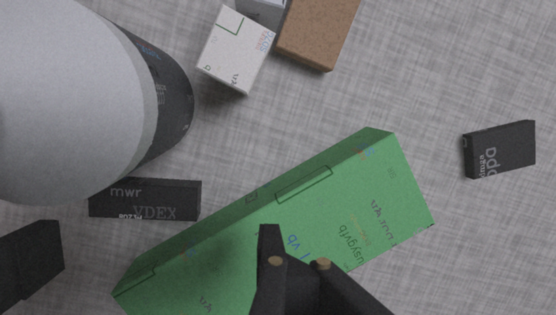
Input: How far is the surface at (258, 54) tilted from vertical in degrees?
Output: 90 degrees
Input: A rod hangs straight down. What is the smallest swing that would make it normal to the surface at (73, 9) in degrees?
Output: 53 degrees
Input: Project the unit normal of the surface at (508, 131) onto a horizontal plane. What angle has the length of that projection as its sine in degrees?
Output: 1 degree
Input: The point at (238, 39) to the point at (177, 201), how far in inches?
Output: 4.4 inches
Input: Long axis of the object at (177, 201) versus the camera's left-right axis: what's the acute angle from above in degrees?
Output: 5 degrees
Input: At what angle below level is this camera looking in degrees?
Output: 77 degrees
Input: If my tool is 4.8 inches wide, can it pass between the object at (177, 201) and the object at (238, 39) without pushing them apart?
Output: No
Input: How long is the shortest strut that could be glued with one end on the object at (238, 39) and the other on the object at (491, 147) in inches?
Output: 6.2 inches
